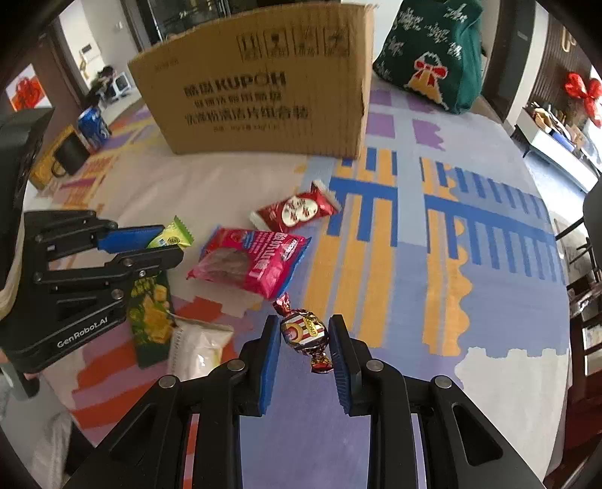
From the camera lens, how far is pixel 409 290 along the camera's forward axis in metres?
0.15

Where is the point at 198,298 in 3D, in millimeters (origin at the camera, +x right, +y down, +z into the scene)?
(-81, 30, 161)

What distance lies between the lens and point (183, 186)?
0.716 ft

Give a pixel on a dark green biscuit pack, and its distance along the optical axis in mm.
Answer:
(150, 320), 145 mm

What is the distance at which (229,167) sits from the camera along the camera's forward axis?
0.727 ft

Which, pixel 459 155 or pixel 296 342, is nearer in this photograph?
pixel 296 342

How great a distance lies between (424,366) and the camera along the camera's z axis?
0.412 ft

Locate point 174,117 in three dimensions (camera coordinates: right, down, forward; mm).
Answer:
(-140, -152, 185)

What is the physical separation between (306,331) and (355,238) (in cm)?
8.8

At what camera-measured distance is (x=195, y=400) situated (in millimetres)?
60

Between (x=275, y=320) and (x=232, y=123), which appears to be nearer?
(x=275, y=320)

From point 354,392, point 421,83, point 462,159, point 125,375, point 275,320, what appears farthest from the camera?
point 421,83

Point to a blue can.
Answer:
[92,126]

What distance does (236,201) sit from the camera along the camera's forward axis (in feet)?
0.65

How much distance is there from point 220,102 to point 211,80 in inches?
1.02

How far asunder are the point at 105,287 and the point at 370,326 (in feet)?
0.52

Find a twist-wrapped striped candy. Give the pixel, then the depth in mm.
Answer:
(305, 333), 109 mm

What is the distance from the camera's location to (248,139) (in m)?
0.21

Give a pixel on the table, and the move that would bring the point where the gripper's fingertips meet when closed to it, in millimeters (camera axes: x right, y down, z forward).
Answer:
[276,172], offset (-28, -119, 81)

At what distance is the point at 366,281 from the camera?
0.16 m

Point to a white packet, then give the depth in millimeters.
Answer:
(199,344), 119 millimeters

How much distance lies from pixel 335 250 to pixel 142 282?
0.16 meters

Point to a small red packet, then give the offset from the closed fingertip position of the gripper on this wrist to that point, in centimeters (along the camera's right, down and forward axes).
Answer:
(297, 211), offset (-0.6, -7.1, 3.5)
